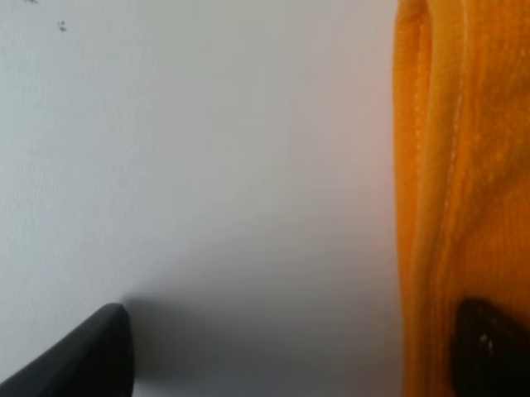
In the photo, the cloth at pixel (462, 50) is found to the right of the gripper.
